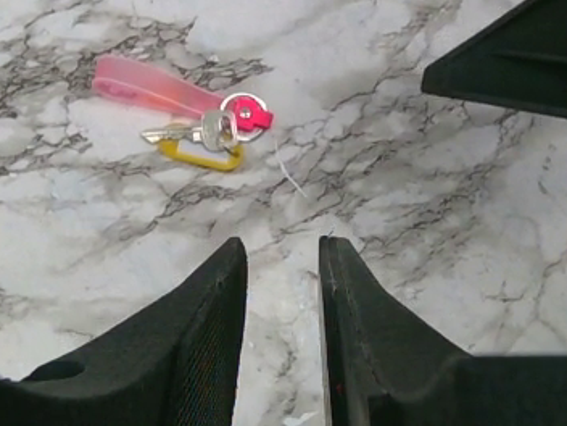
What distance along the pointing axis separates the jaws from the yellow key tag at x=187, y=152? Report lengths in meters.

0.159m

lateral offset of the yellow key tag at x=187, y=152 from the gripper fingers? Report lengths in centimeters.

6.3cm to the left

